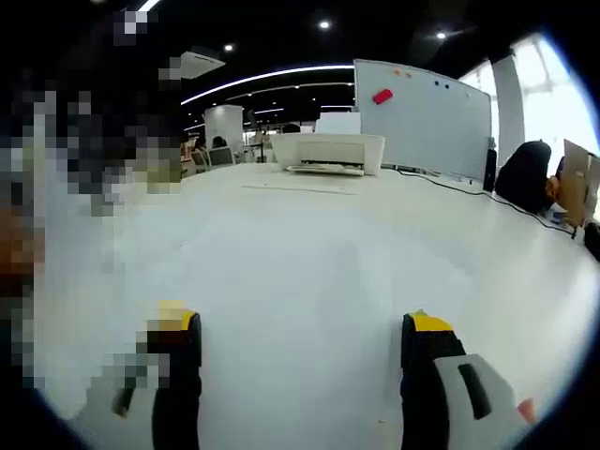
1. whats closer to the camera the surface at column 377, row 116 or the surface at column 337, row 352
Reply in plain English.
The surface at column 337, row 352, it seems.
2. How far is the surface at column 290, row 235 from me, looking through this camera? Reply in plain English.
Roughly 23.5 centimetres from the viewpoint.
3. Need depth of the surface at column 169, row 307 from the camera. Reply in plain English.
The depth is 12.0 centimetres.
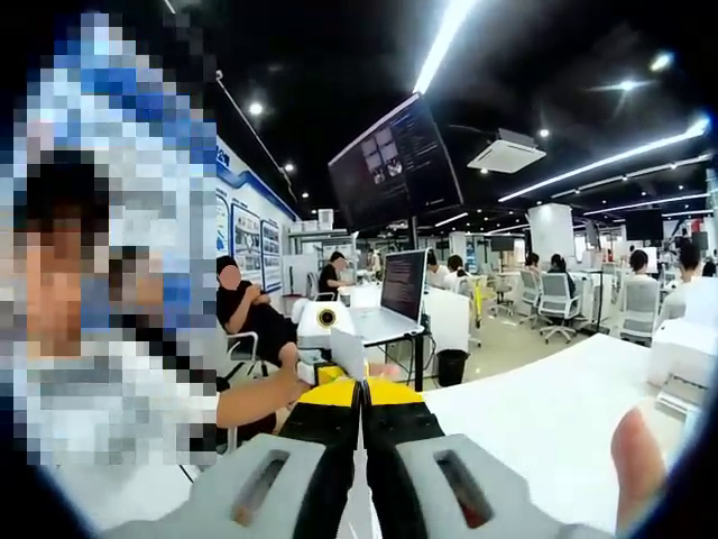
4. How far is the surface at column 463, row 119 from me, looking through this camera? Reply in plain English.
Roughly 224.1 centimetres from the viewpoint.
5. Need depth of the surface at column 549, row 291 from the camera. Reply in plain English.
The depth is 227.6 centimetres.
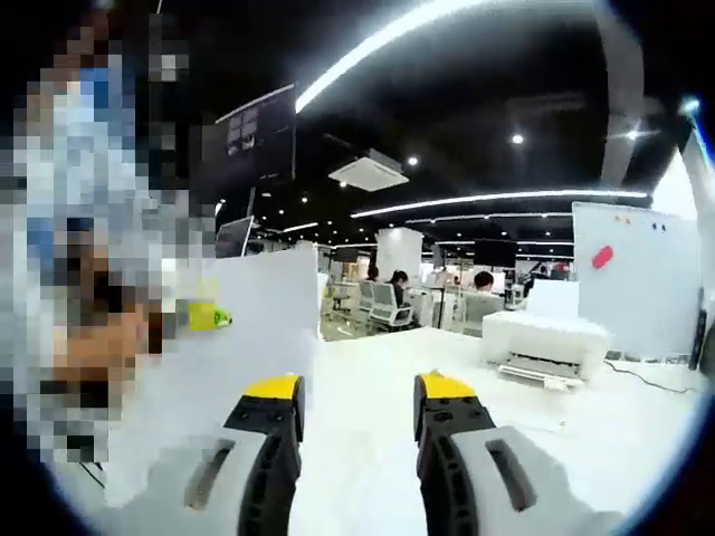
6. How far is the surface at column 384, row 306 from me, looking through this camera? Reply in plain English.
Roughly 320.2 centimetres from the viewpoint.
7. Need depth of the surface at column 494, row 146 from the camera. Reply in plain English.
The depth is 245.8 centimetres.
